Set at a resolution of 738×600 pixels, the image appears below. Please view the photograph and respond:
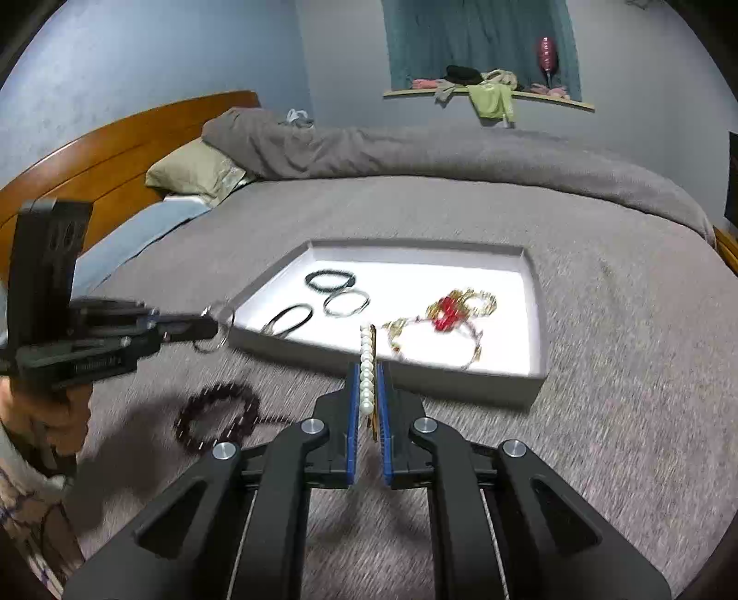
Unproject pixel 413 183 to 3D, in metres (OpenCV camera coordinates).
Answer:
(0.120, -0.303, 0.668)

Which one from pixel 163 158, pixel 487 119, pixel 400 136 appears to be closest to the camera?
pixel 400 136

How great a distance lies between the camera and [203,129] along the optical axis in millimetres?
924

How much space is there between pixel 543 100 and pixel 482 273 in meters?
2.023

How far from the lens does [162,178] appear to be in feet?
2.970

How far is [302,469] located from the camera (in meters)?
0.063

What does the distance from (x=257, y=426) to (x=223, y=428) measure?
0.108ft

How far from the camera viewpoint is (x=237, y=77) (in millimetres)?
1257

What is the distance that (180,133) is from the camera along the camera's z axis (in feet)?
3.288

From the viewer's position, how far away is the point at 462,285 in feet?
0.972

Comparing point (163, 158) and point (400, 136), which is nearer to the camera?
point (400, 136)

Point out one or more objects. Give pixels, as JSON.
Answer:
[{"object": "pearl strand", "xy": [367, 365]}]

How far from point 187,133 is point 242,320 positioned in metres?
1.384

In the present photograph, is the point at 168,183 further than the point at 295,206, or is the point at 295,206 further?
the point at 168,183

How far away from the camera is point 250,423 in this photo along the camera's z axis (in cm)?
19.7

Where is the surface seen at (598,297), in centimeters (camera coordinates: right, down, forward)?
(26.0, -0.6, 23.8)

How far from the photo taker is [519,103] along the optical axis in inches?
55.12

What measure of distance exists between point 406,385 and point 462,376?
4.4 centimetres
